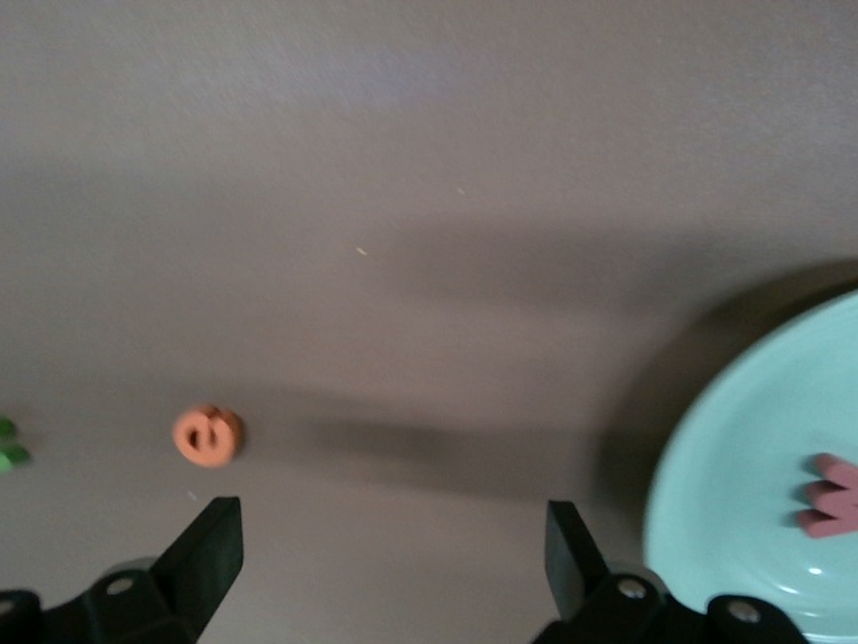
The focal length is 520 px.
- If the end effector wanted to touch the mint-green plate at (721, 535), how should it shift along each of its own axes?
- 13.4 centimetres to the right; 3.6 centimetres down; 4.9 centimetres forward
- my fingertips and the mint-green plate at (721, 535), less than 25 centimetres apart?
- yes
